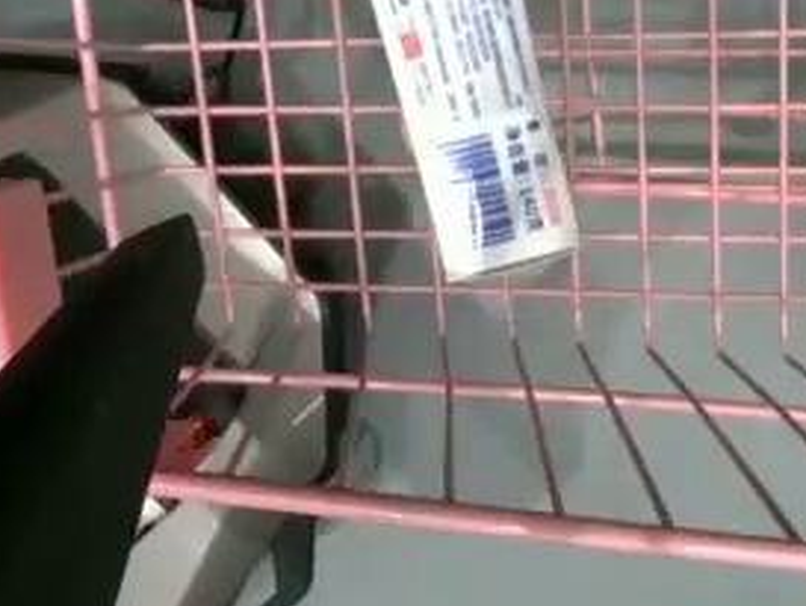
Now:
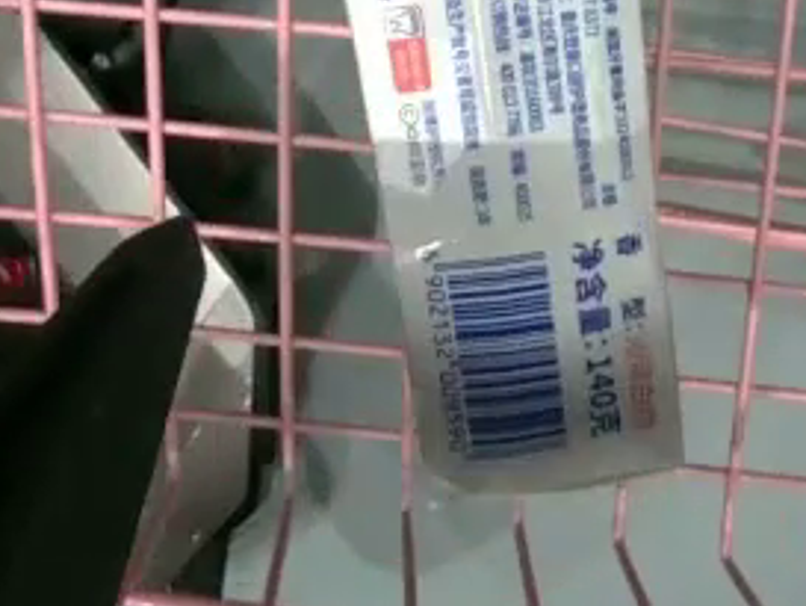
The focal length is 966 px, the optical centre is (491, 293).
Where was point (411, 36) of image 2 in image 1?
[410, 30]
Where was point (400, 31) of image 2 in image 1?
[404, 28]
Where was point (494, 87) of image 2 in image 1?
[449, 54]
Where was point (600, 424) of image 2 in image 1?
[532, 223]
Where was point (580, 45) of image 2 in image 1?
[494, 24]
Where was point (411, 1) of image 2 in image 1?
[408, 13]
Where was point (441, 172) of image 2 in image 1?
[428, 100]
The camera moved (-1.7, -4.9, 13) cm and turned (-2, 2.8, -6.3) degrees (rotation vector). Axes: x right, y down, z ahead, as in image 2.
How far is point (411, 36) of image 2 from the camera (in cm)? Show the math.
Same point in image 1: (410, 30)
Lens distortion: small
With the camera's turn undone = (410, 30) rotated by (2, -2.8, 6.3) degrees = (393, -18)
Shift in y = -18 - 36 = -54 px
Pixels from centre = -18 - 293 = -311 px
Depth = (focal length * move down - pixels from centre * move ahead) / shift = (966 * (-4.9) - (-311) * 13) / (-54) = (-4733.4 - (-4043)) / (-54) = -690.4 / (-54) = 12.8 cm
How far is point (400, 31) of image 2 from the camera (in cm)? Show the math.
Same point in image 1: (404, 28)
Lens distortion: small
With the camera's turn undone = (404, 28) rotated by (2, -2.8, 6.3) degrees = (387, -21)
Shift in y = -21 - 31 = -52 px
Pixels from centre = -21 - 293 = -314 px
Depth = (focal length * move down - pixels from centre * move ahead) / shift = (966 * (-4.9) - (-314) * 13) / (-52) = (-4733.4 - (-4082)) / (-52) = -651.4 / (-52) = 12.5 cm
